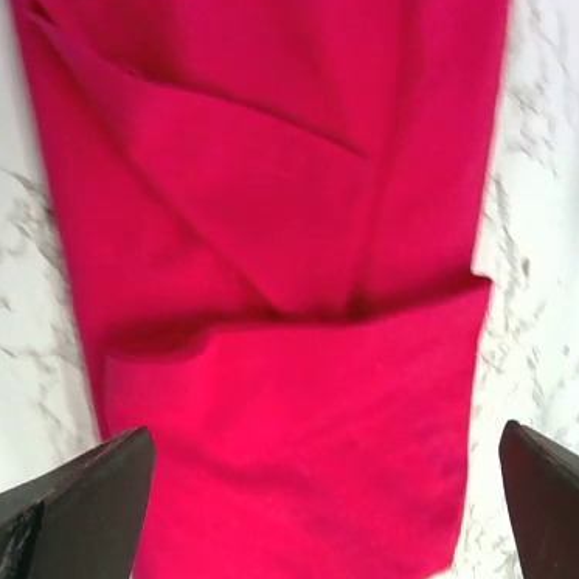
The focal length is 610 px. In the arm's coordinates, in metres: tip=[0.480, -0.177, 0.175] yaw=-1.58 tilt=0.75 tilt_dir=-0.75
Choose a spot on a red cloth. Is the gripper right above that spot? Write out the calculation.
Red cloth: pixel (264, 149)
Spot straight below the gripper: (148, 302)
Error right in the image ≈ 0.055 m
Error up in the image ≈ 0.063 m
Image right, in the arm's axes = (cos(yaw), sin(yaw)) = (cos(-1.58), sin(-1.58)) = (-0.009, -1.000)
Image up, in the arm's axes = (-sin(yaw), cos(yaw)) = (1.000, -0.009)
Move = error right × image right + error up × image up = 0.055 × (-0.009, -1.000) + 0.063 × (1.000, -0.009) = (0.063, -0.056) m
New position = tip + move = (0.480, -0.177) + (0.063, -0.056) = (0.543, -0.233) m
Distance to move = √(0.063² + (-0.056)²) = 0.084 m
Lined up (within 0.02 m)? 0.084 ≥ 0.02, so no
